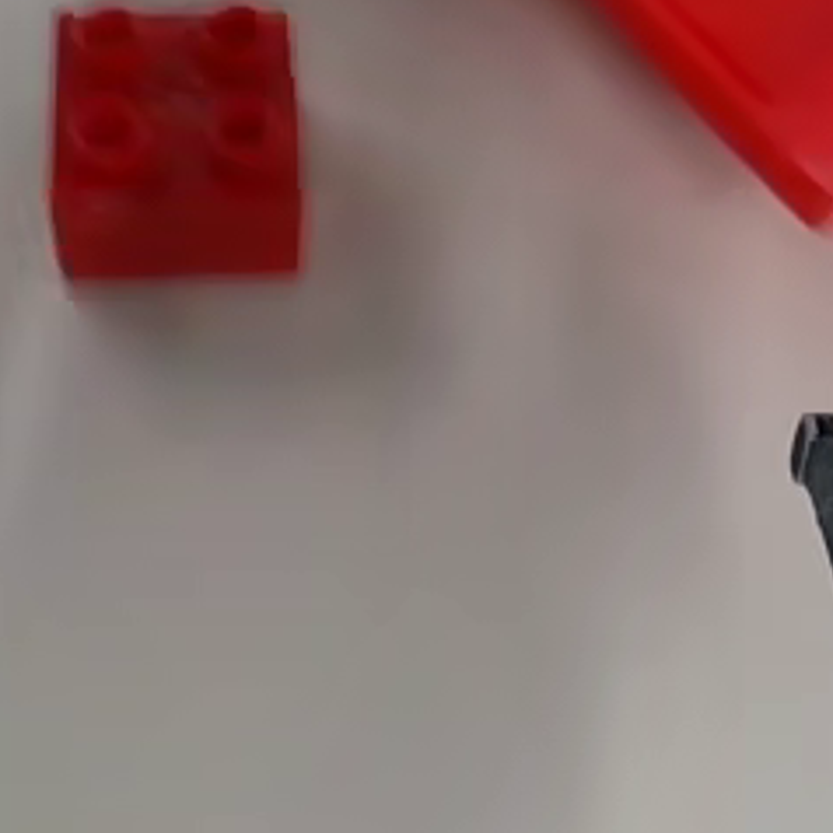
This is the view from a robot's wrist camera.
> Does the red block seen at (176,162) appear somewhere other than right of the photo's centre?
yes
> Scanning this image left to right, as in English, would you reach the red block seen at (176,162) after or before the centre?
before
